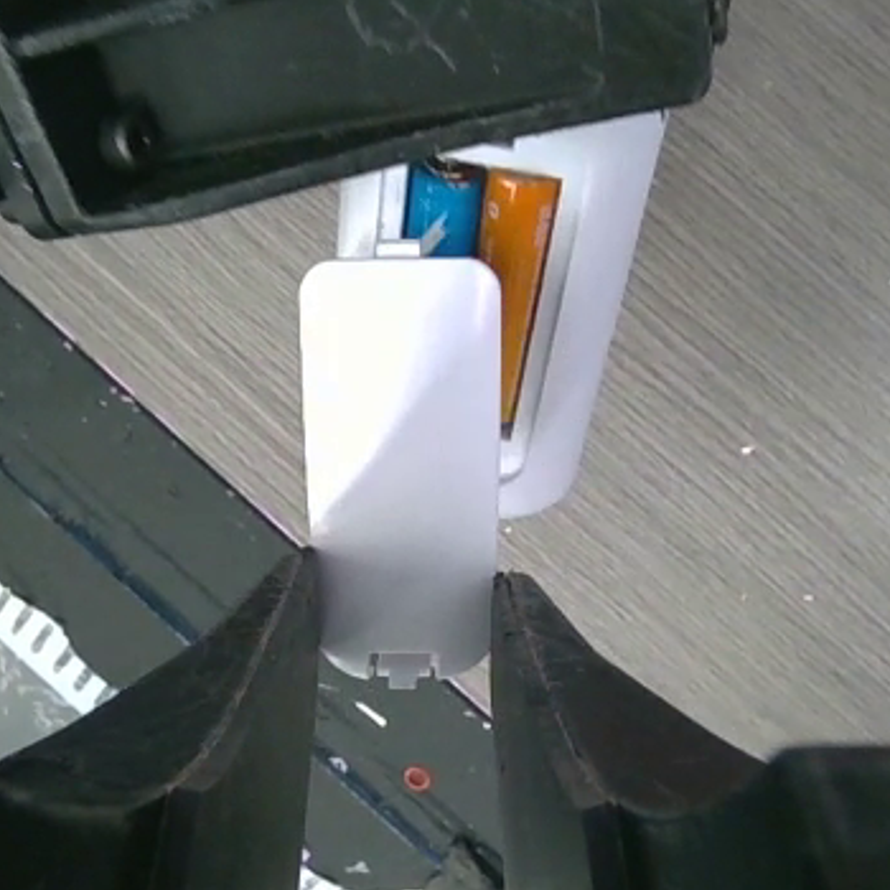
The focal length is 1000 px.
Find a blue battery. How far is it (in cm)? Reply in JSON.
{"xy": [446, 189], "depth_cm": 13.6}
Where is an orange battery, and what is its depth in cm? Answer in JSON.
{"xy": [517, 207], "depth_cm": 13.3}
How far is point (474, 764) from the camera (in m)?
0.350
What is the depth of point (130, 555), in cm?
36.8
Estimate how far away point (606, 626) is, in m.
0.319
